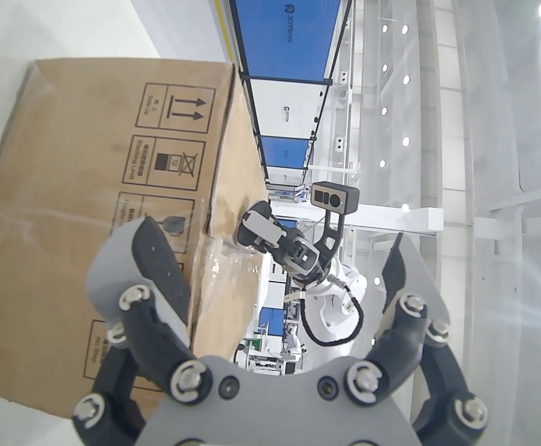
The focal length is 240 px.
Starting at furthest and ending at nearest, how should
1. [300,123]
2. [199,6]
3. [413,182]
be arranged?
[413,182] > [300,123] > [199,6]

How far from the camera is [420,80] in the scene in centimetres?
541.4

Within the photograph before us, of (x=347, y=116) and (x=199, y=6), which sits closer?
(x=199, y=6)

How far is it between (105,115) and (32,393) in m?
0.188

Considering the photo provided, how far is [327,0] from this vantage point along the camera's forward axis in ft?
5.978

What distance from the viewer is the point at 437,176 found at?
5225 mm

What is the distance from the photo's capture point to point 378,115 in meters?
6.569

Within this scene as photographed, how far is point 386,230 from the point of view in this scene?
18.007ft

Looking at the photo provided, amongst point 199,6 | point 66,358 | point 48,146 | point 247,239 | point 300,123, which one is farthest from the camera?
point 300,123

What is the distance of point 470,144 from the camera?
4796 mm

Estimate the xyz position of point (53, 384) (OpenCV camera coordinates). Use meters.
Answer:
(-0.133, 0.098, 0.135)

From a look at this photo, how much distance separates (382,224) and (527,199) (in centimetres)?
259.3

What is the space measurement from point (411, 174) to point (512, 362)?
428.3 centimetres

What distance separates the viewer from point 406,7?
5644mm

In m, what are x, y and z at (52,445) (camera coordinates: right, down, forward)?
(-0.215, 0.218, 0.207)

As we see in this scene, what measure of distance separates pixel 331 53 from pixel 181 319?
9.604ft

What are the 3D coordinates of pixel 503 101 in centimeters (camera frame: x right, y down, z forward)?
(446.7, -233.7, 400.1)

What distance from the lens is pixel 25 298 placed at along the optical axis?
144 mm

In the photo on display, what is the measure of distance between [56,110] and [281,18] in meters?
2.591

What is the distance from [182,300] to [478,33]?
7.331 meters

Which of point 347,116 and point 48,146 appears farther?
point 347,116

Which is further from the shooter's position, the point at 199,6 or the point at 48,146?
the point at 199,6

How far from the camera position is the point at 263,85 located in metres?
2.885
